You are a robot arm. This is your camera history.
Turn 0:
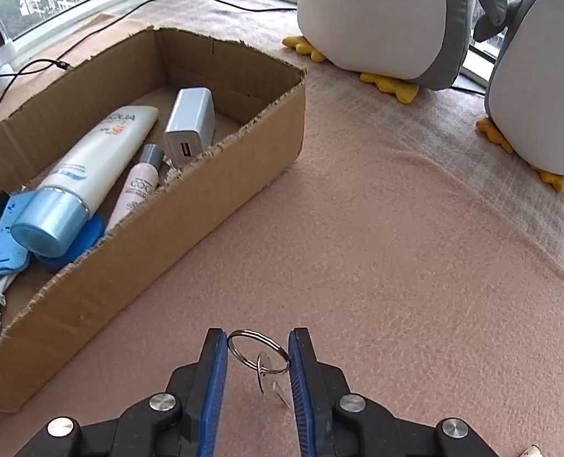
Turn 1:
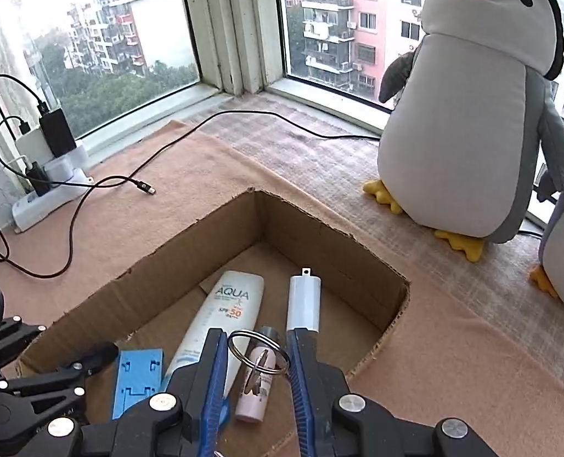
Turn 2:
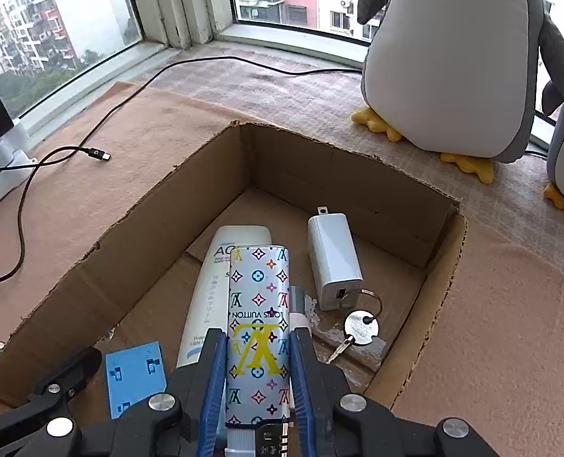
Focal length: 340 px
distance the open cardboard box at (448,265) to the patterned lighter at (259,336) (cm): 10.7
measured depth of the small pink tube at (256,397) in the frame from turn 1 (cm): 20.9
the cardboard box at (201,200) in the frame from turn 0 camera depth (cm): 16.0
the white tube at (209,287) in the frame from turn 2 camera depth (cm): 18.1
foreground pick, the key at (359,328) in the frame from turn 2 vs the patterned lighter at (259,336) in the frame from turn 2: patterned lighter
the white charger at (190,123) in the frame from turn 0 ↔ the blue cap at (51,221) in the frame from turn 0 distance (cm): 9.7
